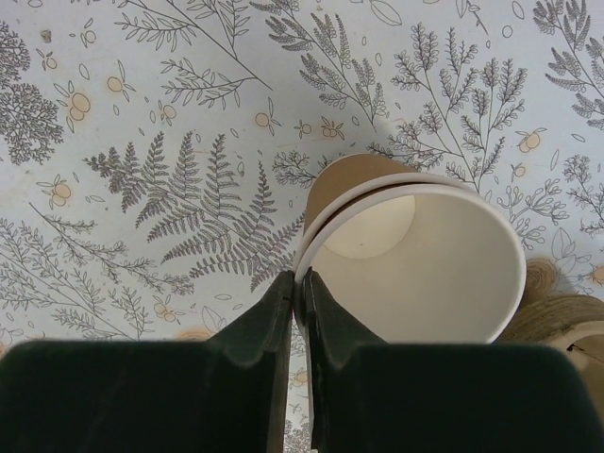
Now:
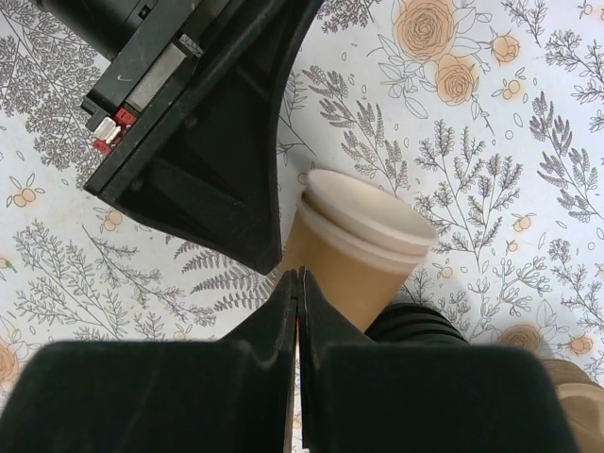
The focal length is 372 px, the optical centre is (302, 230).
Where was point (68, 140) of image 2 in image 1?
out of view
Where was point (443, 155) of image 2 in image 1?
[425, 69]
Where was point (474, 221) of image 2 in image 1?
[470, 146]
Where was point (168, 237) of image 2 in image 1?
[124, 205]
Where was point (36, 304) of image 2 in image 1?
[6, 291]
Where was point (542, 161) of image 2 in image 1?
[551, 61]
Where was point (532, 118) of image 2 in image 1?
[537, 5]
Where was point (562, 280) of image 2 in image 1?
[580, 204]
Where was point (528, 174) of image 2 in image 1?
[533, 79]
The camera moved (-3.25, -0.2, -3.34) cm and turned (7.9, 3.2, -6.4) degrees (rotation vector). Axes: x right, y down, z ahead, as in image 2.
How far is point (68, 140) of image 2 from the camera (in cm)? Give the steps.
In image 1: out of view, so can't triangulate
Depth: about 25.2 cm
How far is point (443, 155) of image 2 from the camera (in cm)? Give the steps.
In image 1: (425, 69)
Lens distortion: small
With the camera's turn undone = (425, 69) rotated by (-7.9, -3.2, 6.4) degrees = (411, 141)
Parallax in x = 411 - 443 = -32 px
Pixels from centre = 411 - 302 = 109 px
Depth = (focal length * move right - pixels from centre * move ahead) / parallax = (372 * (-3.25) - 109 * (-3.34)) / (-32) = (-1209 - (-364.06)) / (-32) = -844.94 / (-32) = 26.4 cm
